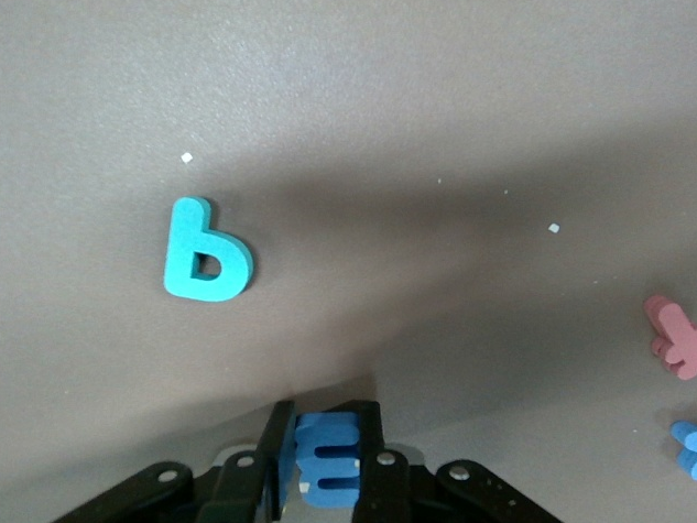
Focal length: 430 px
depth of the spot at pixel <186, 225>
13.1 centimetres.
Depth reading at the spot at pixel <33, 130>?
12.8 centimetres.
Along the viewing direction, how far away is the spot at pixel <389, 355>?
15.5 centimetres.
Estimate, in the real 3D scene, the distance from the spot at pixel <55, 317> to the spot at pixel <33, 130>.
6.0 centimetres.
